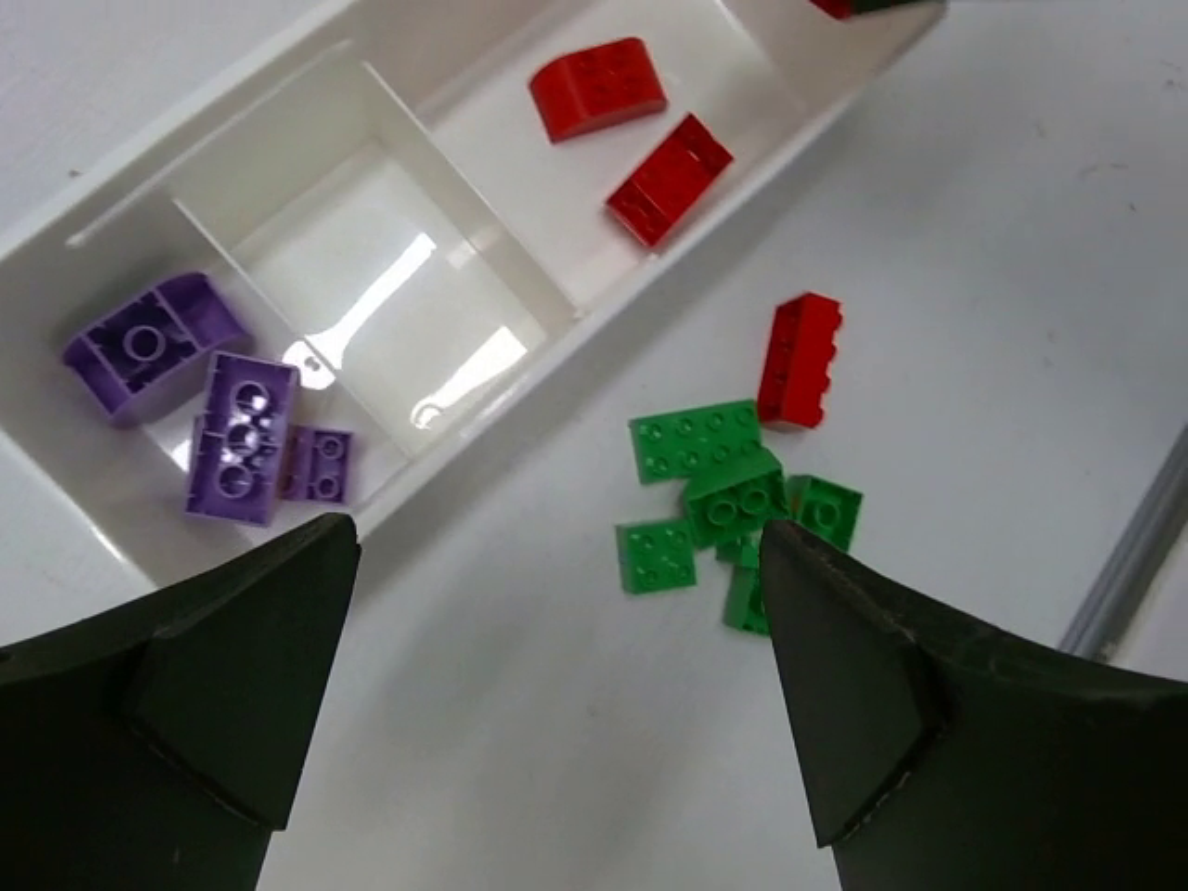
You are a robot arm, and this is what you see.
Q: If this image were rotated 180 degrees, on which side of the purple lego at (x=138, y=361) would the green four-stud lego at (x=654, y=548) be, right or left?
A: left
Q: To decrease the gap between the long red lego at (x=793, y=385) and the purple brick at (x=320, y=453) by moving only the long red lego at (x=793, y=385), do I sweep it right or left in the image?
A: left
Q: If I'm facing the camera, should I look to my left or right of the purple lego at (x=138, y=361) to find the green four-stud lego at (x=654, y=548)?
A: left
Q: In a swap of the purple brick at (x=320, y=453) and the long red lego at (x=793, y=385), is the purple brick at (x=320, y=453)'s trip across the image toward the left or right?
A: right
